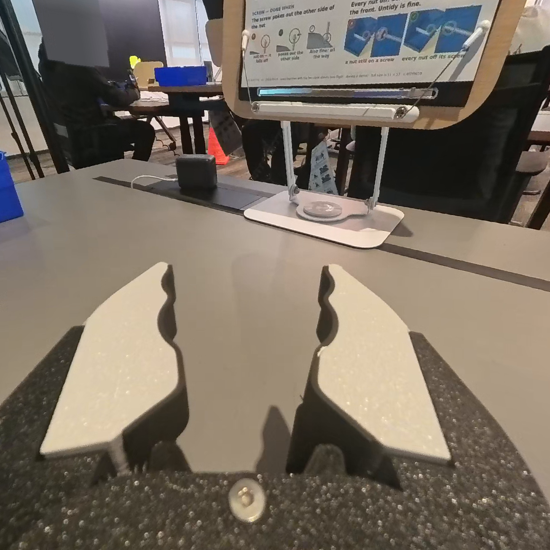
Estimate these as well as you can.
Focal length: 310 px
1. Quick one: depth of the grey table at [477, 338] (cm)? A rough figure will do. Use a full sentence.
The grey table at [477, 338] lies at roughly 28 centimetres from the camera.
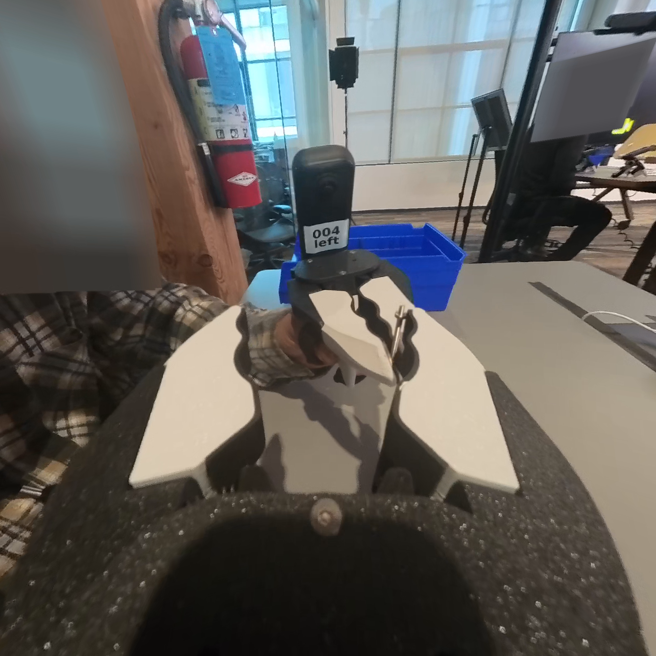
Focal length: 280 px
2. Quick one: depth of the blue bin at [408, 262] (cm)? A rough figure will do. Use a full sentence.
The blue bin at [408, 262] lies at roughly 41 centimetres from the camera.
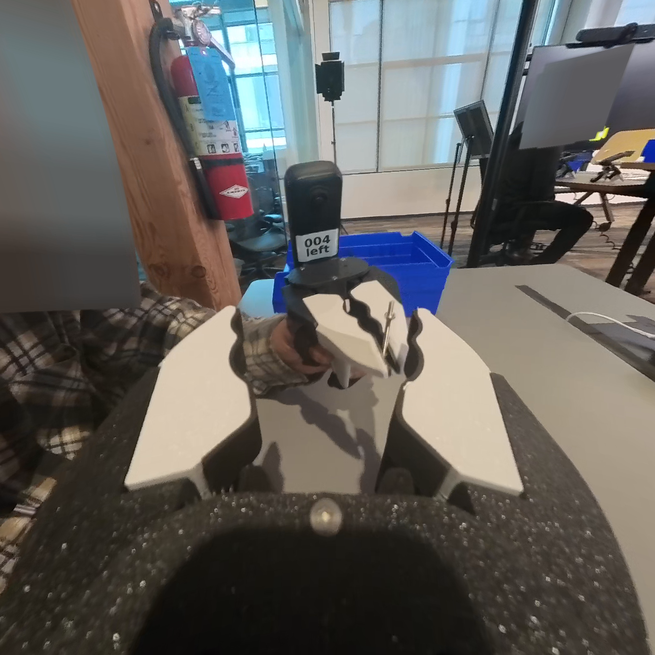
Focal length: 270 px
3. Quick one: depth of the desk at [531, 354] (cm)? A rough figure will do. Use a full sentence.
The desk at [531, 354] lies at roughly 38 centimetres from the camera.
